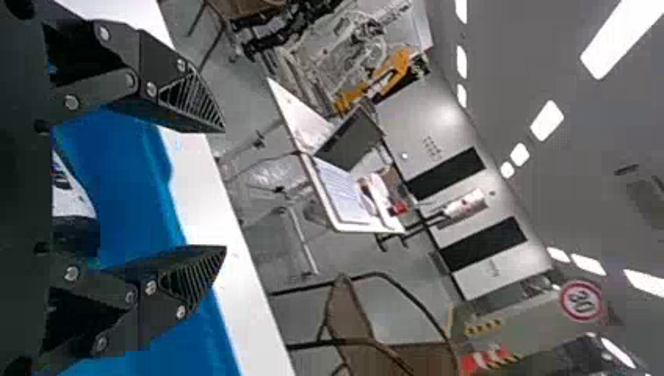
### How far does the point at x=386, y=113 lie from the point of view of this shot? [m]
9.06

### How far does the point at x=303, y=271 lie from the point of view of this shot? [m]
2.25

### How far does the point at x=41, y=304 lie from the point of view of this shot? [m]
0.08

